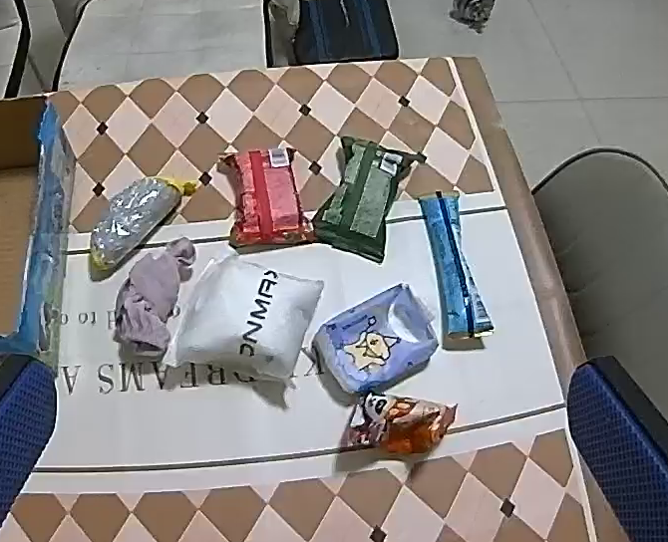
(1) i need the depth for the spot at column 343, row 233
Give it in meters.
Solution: 0.612 m
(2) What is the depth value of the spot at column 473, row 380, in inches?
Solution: 22.4 in
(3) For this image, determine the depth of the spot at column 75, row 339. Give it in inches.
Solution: 22.0 in
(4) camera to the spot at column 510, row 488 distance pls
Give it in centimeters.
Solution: 52.7 cm
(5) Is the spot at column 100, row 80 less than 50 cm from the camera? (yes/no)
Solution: no
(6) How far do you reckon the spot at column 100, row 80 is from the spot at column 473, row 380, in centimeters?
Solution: 90.5 cm
